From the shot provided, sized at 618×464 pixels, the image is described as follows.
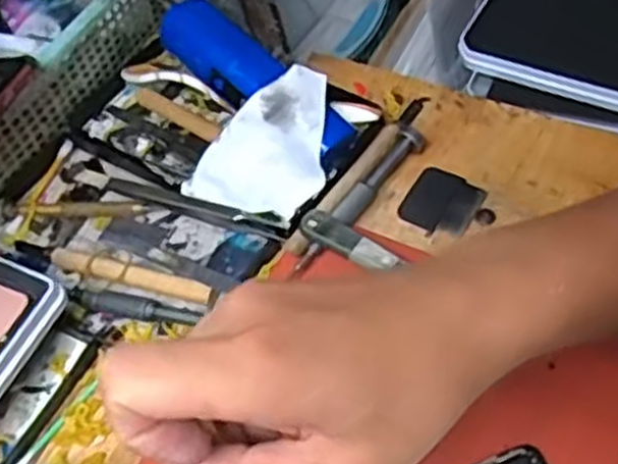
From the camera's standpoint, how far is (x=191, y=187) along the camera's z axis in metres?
0.479

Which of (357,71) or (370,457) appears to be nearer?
(370,457)

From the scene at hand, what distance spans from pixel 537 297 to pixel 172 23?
0.297 metres

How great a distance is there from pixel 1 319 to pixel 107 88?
7.27 inches

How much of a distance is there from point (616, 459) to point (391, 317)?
157mm

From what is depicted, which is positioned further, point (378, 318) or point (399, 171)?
point (399, 171)

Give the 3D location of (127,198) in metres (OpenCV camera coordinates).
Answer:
(-0.105, -0.020, 0.494)

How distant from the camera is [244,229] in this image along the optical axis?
460mm

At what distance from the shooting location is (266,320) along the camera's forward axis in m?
0.269

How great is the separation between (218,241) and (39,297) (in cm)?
9.8

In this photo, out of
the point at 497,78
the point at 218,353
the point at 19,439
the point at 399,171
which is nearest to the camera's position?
the point at 218,353

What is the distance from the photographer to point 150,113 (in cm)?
53.2

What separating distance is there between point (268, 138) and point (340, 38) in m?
0.258

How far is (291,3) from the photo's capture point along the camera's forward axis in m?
0.700

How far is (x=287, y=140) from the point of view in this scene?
46.0cm

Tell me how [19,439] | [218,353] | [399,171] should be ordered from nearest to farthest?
[218,353] < [19,439] < [399,171]

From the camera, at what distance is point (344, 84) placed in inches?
20.85

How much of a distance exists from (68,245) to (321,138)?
0.162 meters

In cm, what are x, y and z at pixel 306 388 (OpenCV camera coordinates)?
(0.0, 4.9, 26.0)

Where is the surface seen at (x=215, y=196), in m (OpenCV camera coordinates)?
(-0.053, -0.021, 0.475)

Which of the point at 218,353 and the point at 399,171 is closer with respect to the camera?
the point at 218,353

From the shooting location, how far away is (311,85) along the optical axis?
457 mm

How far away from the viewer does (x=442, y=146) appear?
0.479 meters
